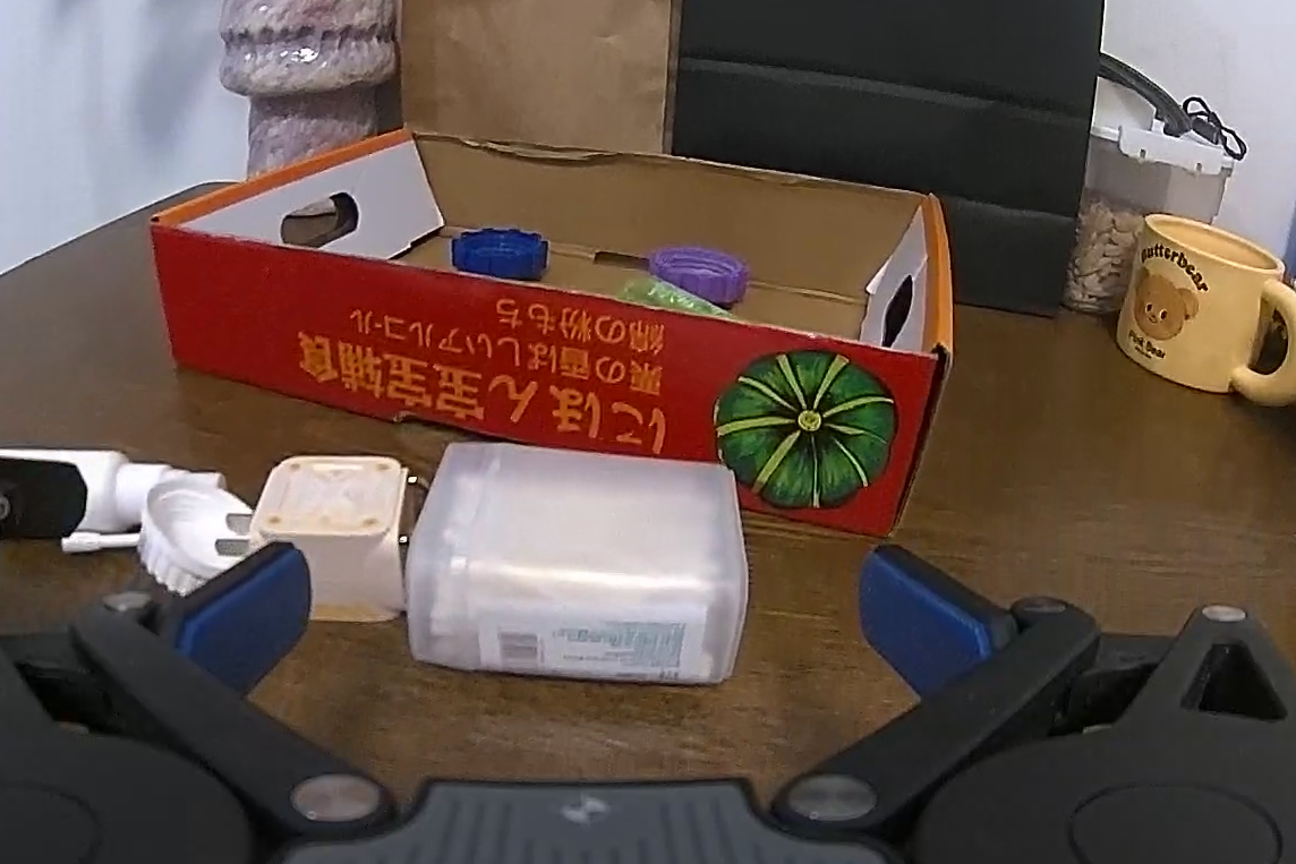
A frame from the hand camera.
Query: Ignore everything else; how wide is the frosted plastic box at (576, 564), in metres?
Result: Roughly 0.085 m.
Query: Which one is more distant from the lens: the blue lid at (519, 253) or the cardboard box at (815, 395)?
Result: the blue lid
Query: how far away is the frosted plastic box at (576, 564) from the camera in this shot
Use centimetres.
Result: It's roughly 20.4 cm from the lens.
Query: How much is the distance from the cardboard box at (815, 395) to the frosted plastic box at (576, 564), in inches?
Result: I get 4.0 in.
